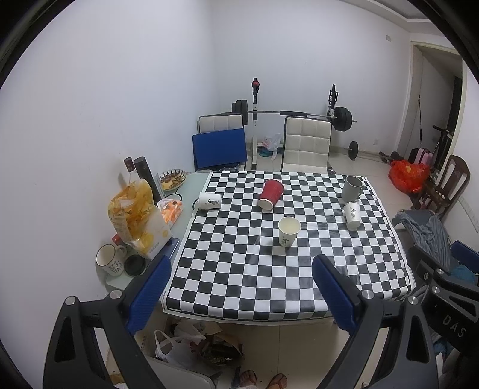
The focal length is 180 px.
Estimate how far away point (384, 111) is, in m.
1.931
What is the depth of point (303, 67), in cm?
177.1
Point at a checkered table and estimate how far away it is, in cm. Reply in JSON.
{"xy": [239, 284], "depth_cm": 51.5}
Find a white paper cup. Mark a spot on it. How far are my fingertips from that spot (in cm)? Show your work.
Where the fingertips would meet: at (240, 250), depth ≈ 13.1 cm
White paper cup: at (288, 231), depth ≈ 56.1 cm
Ahead = object depth − fingertip depth = 56.1 − 13.1 = 43.0 cm
Right of the fingertips ≈ 14.8 cm
Down from the fingertips ≈ 5.6 cm
Distance = √(ahead² + right² + down²) = √(43.0² + 14.8² + 5.6²) = 45.8 cm
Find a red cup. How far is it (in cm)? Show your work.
Position in the image: (271, 191)
Edge pixels: (264, 212), (277, 180)
Span in the image = √((277 − 264)² + (212 − 180)²) = 35 px
True span ≈ 14.0 cm
Distance from the camera = focal length × true span / span in the image = 180 × 14.0 / 35 = 72.0 cm
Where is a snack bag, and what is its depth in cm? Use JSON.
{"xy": [136, 215], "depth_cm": 48.3}
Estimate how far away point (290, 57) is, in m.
1.703
